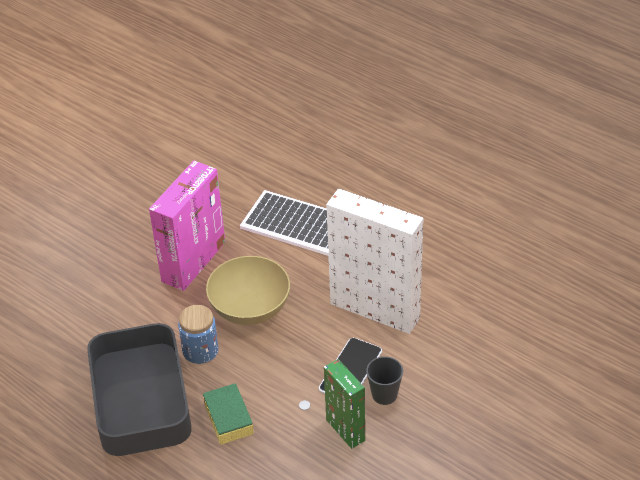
For this image, determine the depth of the spot at (240, 305). Measure in m. Answer: 2.98 metres
Distance of the cup at (384, 379) from camera < 2 metres? Answer: no
How far is the bowl at (248, 289) from me, looking through this camera in m? Answer: 3.01 metres
